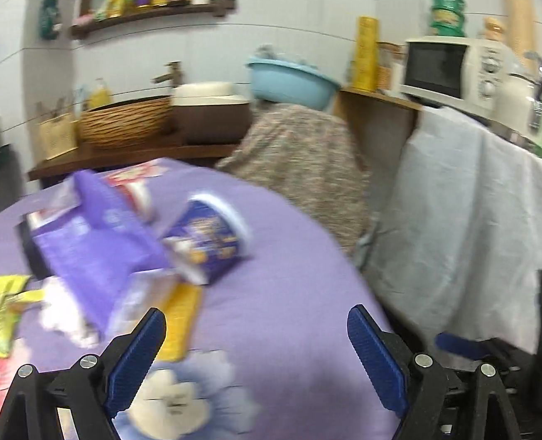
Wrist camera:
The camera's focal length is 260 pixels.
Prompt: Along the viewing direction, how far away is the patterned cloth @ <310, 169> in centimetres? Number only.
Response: 78.9

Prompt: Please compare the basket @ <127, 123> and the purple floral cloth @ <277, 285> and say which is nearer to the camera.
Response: purple floral cloth

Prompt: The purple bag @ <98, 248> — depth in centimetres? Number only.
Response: 19.5

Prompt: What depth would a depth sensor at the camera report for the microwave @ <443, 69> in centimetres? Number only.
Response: 54.9

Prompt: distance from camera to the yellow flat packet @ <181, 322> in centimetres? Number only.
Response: 19.2

